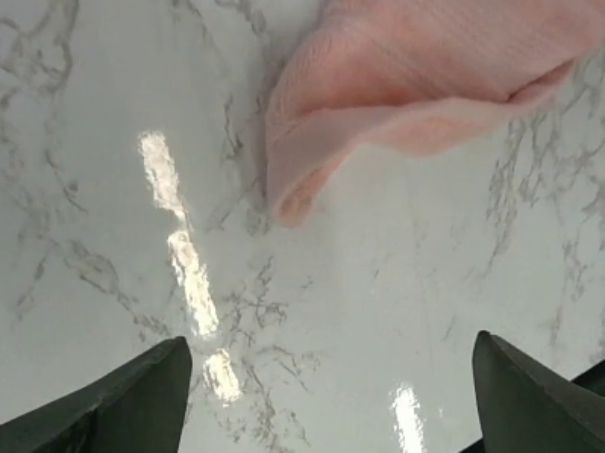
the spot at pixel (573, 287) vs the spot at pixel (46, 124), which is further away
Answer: My answer is the spot at pixel (573, 287).
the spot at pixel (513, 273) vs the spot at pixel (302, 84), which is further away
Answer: My answer is the spot at pixel (513, 273).
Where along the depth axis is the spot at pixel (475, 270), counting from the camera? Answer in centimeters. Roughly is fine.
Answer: Somewhere near 31 centimeters.
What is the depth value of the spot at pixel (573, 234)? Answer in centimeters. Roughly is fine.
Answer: 35 centimeters or so.
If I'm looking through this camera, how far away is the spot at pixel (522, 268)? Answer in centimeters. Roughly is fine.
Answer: 33 centimeters, roughly.
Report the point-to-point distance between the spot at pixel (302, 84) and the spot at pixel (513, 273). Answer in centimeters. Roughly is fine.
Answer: My estimate is 18 centimeters.
